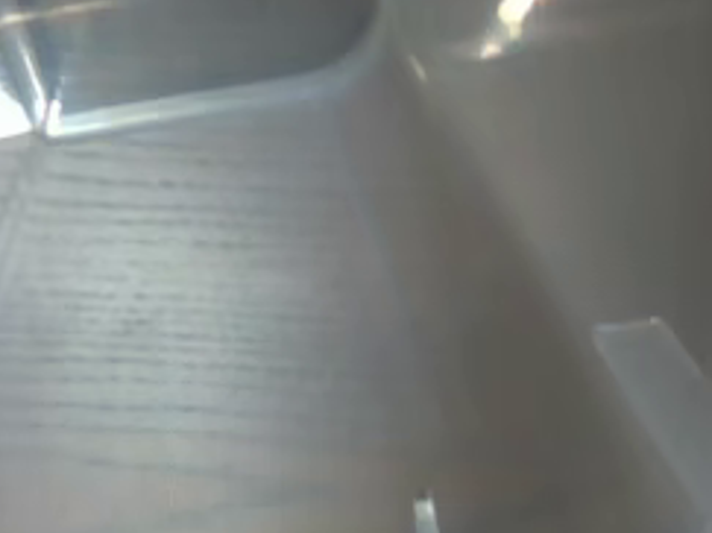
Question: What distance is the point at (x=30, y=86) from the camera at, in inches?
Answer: 7.7

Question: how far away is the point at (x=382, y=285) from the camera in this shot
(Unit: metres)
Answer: 0.237

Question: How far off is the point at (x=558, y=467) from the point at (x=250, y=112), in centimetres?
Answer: 14.5

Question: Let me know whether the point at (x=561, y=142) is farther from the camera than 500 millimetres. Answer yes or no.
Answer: no

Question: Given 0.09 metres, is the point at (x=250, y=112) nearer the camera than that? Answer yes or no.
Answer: no

